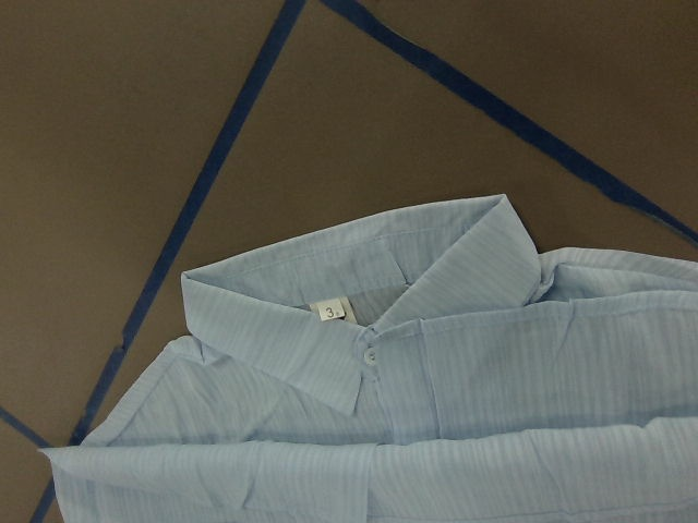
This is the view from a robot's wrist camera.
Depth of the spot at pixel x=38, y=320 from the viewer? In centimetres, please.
36
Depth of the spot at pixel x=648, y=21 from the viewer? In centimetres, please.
23
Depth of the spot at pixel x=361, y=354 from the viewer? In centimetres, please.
30
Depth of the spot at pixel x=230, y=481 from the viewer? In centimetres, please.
35
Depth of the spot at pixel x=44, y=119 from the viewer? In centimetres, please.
32
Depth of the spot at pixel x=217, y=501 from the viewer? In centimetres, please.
36
